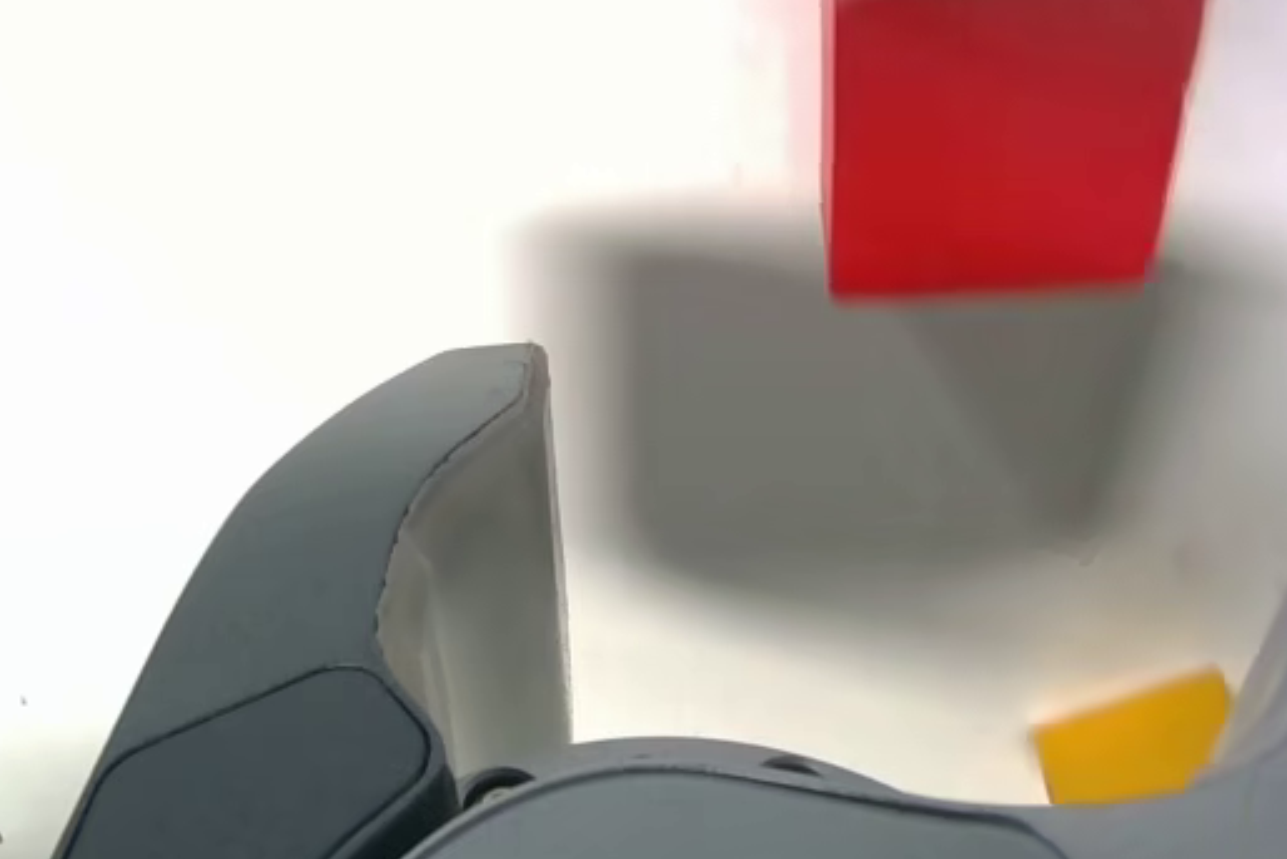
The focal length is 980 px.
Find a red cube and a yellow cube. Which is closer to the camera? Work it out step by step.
Red cube: at (1012, 108), depth ≈ 11.5 cm
Yellow cube: at (1135, 737), depth ≈ 21.3 cm
Compare the depths: 11.5 < 21.3
Closer: red cube
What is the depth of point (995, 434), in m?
0.183
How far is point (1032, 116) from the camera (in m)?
0.115
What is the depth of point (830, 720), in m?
0.234
